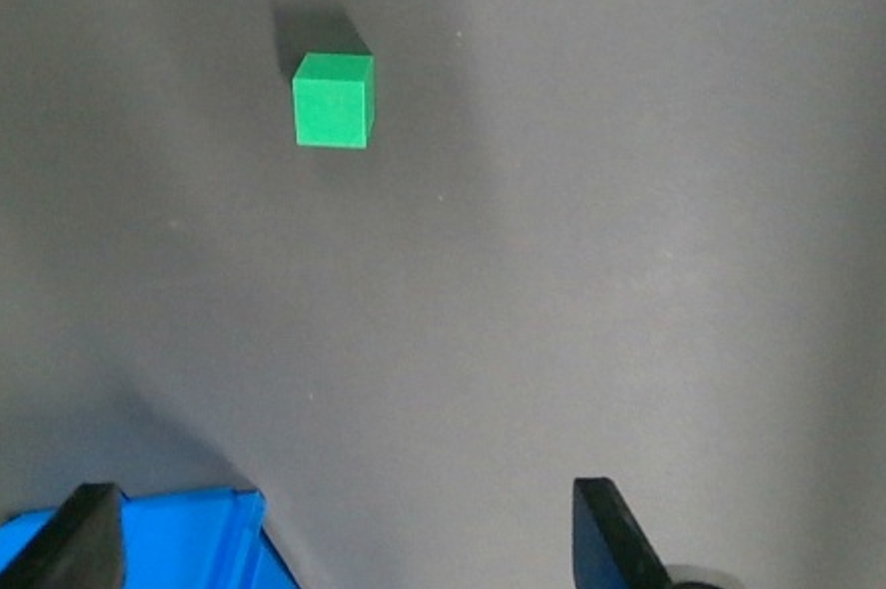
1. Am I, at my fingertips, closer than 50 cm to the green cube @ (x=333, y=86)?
Yes
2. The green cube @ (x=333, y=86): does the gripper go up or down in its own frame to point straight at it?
Up
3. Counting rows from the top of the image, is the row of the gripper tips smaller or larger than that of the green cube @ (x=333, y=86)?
Larger
